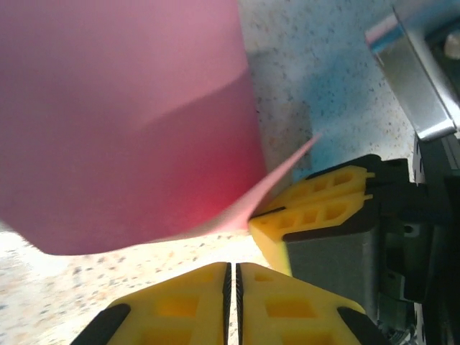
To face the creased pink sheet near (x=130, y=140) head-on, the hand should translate 0.039 m to the left and 0.036 m up.
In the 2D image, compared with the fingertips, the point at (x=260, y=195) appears higher.
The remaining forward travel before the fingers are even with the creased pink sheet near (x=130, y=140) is 0.030 m.
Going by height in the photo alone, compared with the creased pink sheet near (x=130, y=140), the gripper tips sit lower.
